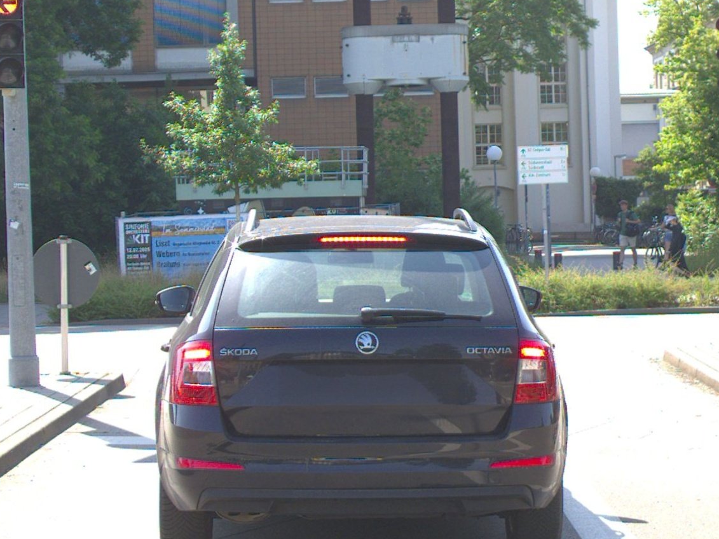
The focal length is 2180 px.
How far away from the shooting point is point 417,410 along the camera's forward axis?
335 inches

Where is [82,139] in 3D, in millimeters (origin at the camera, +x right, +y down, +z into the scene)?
(-7234, -3372, 57013)

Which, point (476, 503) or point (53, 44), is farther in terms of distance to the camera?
point (53, 44)

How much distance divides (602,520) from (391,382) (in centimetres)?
254

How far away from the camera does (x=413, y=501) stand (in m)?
8.36

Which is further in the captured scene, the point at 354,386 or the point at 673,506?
the point at 673,506

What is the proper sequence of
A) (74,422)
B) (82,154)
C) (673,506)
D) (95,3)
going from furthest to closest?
(95,3)
(82,154)
(74,422)
(673,506)

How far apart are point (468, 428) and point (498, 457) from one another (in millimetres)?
165

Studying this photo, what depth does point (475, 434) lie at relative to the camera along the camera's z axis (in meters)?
8.49

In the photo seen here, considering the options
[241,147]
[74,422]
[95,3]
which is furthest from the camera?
[95,3]

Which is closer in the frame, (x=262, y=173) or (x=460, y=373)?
(x=460, y=373)

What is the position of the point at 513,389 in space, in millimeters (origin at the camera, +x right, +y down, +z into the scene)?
(602, 469, 8540)

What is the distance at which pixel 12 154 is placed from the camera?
2198 inches

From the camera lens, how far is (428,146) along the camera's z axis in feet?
230

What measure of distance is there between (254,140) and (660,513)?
34.3 m

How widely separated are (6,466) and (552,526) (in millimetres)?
3946

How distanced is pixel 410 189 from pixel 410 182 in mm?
1581

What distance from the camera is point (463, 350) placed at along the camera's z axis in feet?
27.9

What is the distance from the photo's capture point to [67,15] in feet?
188

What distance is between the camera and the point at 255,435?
8.42m

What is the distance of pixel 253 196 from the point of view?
148ft

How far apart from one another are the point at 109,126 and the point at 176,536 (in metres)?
49.0

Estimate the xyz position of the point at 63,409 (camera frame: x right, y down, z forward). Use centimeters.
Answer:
(-207, 97, 1527)
